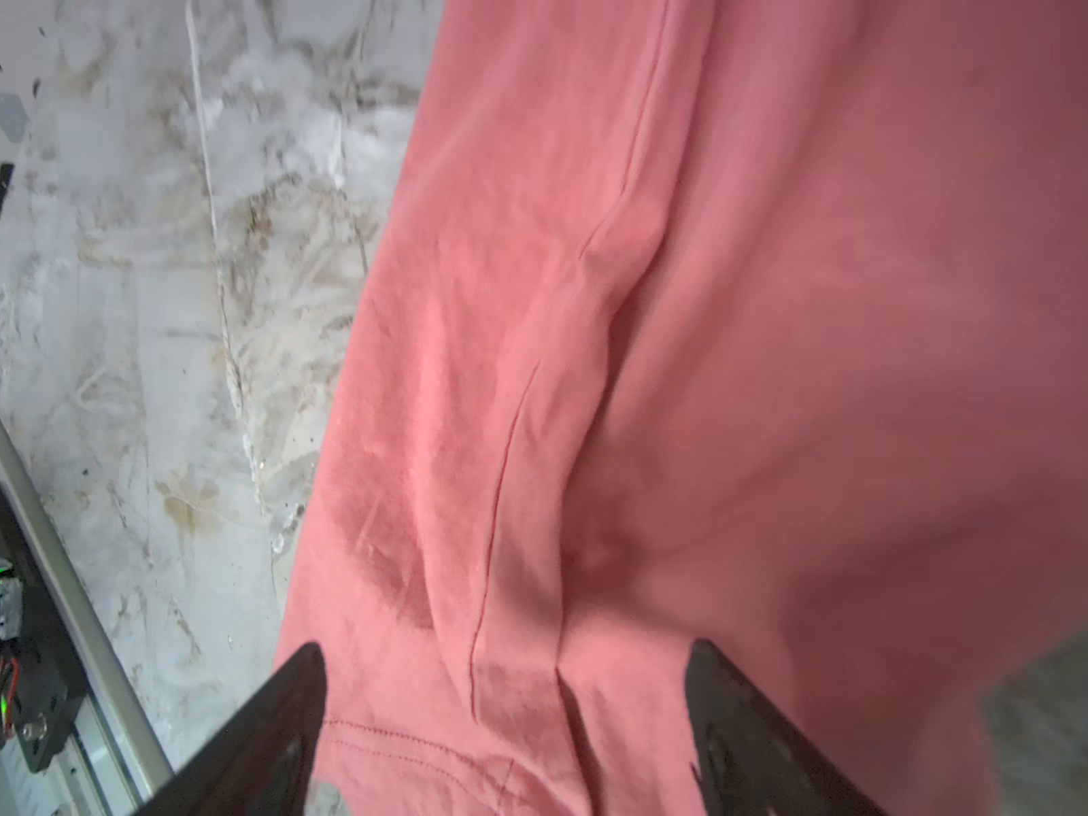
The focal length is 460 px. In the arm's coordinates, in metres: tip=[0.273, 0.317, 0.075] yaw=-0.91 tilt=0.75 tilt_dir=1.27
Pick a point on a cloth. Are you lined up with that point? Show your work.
Cloth: at (754, 383)
Spot straight below the gripper: (572, 607)
Offset right in the image ~ 0.050 m
Offset up in the image ~ 0.058 m
Image right, in the arm's axes = (cos(yaw), sin(yaw)) = (cos(-0.91), sin(-0.91)) = (0.614, -0.790)
Image up, in the arm's axes = (-sin(yaw), cos(yaw)) = (0.790, 0.614)
Move = offset right * image right + offset up * image up = 0.050 * (0.614, -0.790) + 0.058 * (0.790, 0.614) = (0.077, -0.004) m
Goal = tip + move = (0.273, 0.317) + (0.077, -0.004) = (0.350, 0.313) m
Distance to move = sqrt(0.077**2 + (-0.004)**2) = 0.077 m
Lined up (within 0.02 m)? 0.077 >= 0.02, so no
